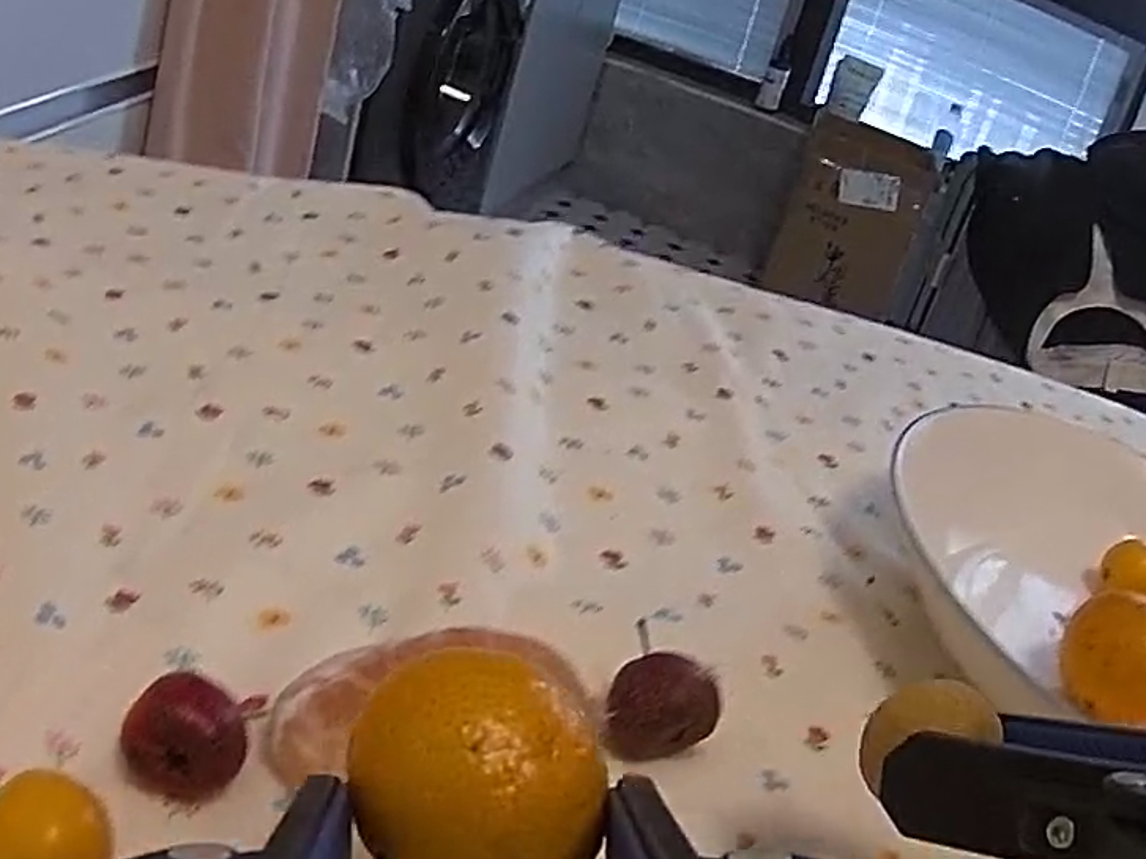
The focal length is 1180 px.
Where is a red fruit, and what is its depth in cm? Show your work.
Pixel: (185, 744)
Endpoints: (128, 709), (241, 766)
Size in pixels = sqrt((241 - 128)^2 + (766 - 709)^2) = 127 px
Actual size ≈ 2.5 cm
Depth = focal length * actual size / size in pixels = 1180 * 2.5 / 127 = 23.2 cm
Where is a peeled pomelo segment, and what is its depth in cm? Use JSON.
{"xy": [317, 710], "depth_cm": 23.2}
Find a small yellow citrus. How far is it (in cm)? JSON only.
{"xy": [475, 766], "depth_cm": 14.0}
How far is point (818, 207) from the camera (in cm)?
239.0
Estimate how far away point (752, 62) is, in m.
2.658
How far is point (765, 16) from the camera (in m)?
2.601
